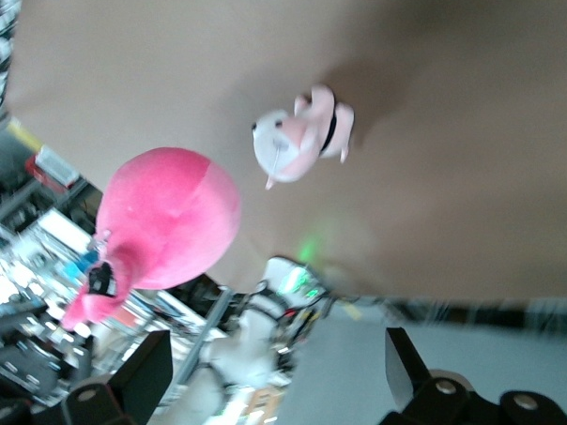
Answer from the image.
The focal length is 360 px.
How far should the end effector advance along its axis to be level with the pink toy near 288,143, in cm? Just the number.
40.2
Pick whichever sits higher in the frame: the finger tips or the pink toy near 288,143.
the pink toy near 288,143
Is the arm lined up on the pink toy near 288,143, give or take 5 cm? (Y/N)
N
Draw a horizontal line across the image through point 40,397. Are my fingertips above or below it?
above
